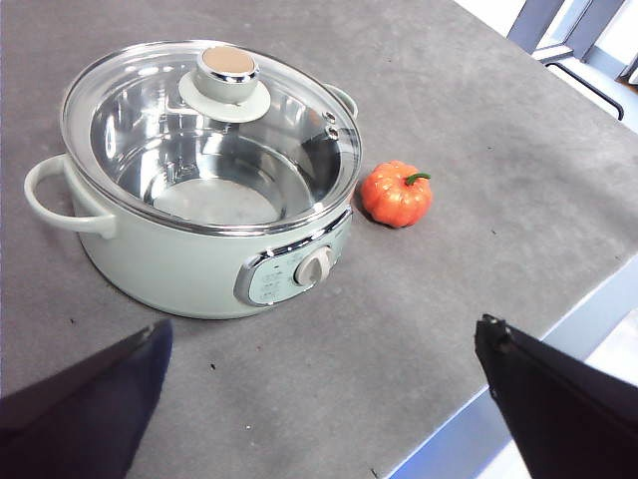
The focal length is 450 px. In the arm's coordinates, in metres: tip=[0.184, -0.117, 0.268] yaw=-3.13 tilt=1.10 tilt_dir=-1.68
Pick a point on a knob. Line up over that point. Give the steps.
Knob: pixel (313, 269)
Spot straight below the gripper: below the picture
Gap right in the picture ≈ 0.030 m
Gap up in the picture ≈ 0.162 m
Picture right, in the arm's axes = (cos(yaw), sin(yaw)) = (cos(-3.13), sin(-3.13)) = (-1.000, -0.012)
Picture up, in the arm's axes = (-sin(yaw), cos(yaw)) = (0.012, -1.000)
Move = gap right * picture right + gap up * picture up = 0.030 * (-1.000, -0.012) + 0.162 * (0.012, -1.000) = (-0.028, -0.162) m
New position = tip + move = (0.184, -0.117) + (-0.028, -0.162) = (0.156, -0.279) m
Length of the move = sqrt((-0.028)^2 + (-0.162)^2) = 0.164 m
Lined up to begin with (within 0.02 m)? 0.164 >= 0.02, so no
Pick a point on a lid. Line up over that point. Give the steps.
Lid: pixel (209, 137)
Spot straight below the gripper: below the picture
Gap right in the picture ≈ -0.081 m
Gap up in the picture ≈ 0.336 m
Picture right, in the arm's axes = (cos(yaw), sin(yaw)) = (cos(-3.13), sin(-3.13)) = (-1.000, -0.012)
Picture up, in the arm's axes = (-sin(yaw), cos(yaw)) = (0.012, -1.000)
Move = gap right * picture right + gap up * picture up = -0.081 * (-1.000, -0.012) + 0.336 * (0.012, -1.000) = (0.085, -0.335) m
New position = tip + move = (0.184, -0.117) + (0.085, -0.335) = (0.269, -0.452) m
Length of the move = sqrt(0.085^2 + (-0.335)^2) = 0.346 m
Lined up to begin with (within 0.02 m)? 0.346 >= 0.02, so no
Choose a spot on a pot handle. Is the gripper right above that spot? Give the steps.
Pot handle: pixel (101, 225)
Spot straight below the gripper: below the picture
Gap right in the picture ≈ -0.127 m
Gap up in the picture ≈ 0.151 m
Picture right, in the arm's axes = (cos(yaw), sin(yaw)) = (cos(-3.13), sin(-3.13)) = (-1.000, -0.012)
Picture up, in the arm's axes = (-sin(yaw), cos(yaw)) = (0.012, -1.000)
Move = gap right * picture right + gap up * picture up = -0.127 * (-1.000, -0.012) + 0.151 * (0.012, -1.000) = (0.129, -0.149) m
New position = tip + move = (0.184, -0.117) + (0.129, -0.149) = (0.313, -0.266) m
Length of the move = sqrt(0.129^2 + (-0.149)^2) = 0.197 m
Lined up (within 0.02 m)? 0.197 >= 0.02, so no
